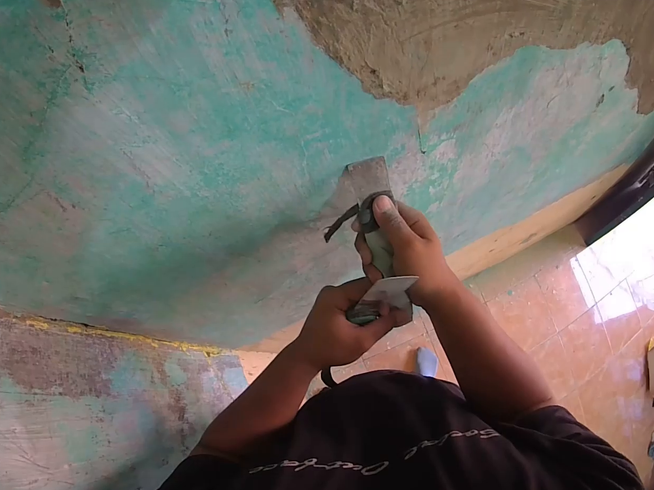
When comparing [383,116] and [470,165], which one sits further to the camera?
[470,165]

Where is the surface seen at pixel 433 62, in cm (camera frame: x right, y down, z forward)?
(7.9, -13.1, 19.8)

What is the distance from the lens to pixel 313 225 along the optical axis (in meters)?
0.365

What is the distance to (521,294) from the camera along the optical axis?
125.3cm

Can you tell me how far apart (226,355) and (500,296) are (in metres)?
1.144

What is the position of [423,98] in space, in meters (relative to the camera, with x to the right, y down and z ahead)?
(0.077, -0.116, 0.229)

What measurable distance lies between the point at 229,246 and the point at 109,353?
0.257 m

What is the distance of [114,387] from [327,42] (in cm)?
46.9

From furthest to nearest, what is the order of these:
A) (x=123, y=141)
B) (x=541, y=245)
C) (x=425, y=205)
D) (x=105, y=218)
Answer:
1. (x=541, y=245)
2. (x=425, y=205)
3. (x=105, y=218)
4. (x=123, y=141)

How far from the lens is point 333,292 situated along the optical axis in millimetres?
328

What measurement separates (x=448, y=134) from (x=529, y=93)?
0.115 metres

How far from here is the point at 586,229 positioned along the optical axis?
1.265 meters

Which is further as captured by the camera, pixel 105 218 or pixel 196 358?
pixel 196 358

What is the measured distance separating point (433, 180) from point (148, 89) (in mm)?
327

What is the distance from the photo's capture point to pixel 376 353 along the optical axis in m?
1.275

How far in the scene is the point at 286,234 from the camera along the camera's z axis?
0.363m

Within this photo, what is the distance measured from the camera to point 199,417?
50.9cm

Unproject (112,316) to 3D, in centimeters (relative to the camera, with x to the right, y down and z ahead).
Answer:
(-28.6, 9.3, 35.6)

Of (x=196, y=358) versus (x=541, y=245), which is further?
(x=541, y=245)

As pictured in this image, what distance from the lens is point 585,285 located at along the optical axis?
1.195 m

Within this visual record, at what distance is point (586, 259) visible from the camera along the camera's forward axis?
4.060 ft

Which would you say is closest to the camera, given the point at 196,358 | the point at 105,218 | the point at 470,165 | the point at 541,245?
the point at 105,218

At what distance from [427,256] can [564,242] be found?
150.2 centimetres
